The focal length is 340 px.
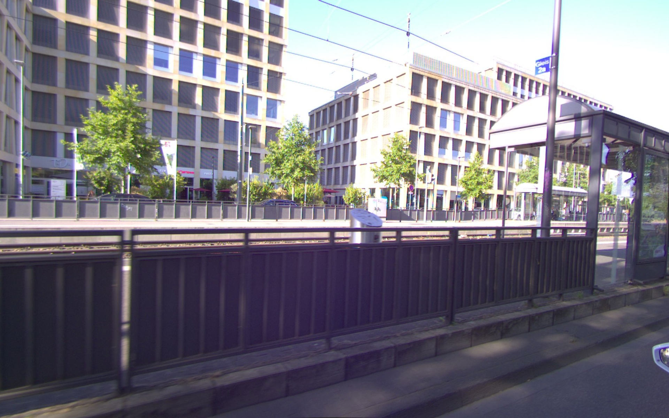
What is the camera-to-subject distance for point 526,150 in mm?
7071

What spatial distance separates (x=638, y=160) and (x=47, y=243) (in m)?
13.7

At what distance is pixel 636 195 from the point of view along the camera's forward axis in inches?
225

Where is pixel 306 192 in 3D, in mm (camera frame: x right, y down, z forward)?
(-3477, -2030, 38540)

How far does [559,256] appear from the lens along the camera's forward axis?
4.51 meters

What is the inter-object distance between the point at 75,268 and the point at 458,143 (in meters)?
52.8

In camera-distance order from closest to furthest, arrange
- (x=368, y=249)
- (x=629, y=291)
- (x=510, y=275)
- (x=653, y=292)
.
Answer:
1. (x=368, y=249)
2. (x=510, y=275)
3. (x=629, y=291)
4. (x=653, y=292)

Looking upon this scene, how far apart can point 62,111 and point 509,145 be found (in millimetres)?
44593

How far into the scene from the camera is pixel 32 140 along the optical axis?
35.1 m

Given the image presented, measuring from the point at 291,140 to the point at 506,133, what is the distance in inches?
970

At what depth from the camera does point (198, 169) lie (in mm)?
43152

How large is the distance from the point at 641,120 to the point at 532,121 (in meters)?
2.89

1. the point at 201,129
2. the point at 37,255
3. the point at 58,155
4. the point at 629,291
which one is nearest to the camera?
the point at 629,291

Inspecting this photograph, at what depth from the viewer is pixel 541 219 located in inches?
184

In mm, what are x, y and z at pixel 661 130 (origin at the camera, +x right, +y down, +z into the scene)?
(6370, -1525, 6728)

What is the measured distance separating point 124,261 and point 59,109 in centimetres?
4152

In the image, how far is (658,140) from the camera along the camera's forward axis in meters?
6.10

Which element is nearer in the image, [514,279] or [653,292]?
[514,279]

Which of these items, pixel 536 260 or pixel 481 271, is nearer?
pixel 481 271

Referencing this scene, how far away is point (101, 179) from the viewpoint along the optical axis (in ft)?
96.8

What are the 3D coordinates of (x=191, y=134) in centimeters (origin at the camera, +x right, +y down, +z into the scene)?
(-1812, -924, 4270)

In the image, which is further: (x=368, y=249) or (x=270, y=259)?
(x=270, y=259)

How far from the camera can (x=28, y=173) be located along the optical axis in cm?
3512
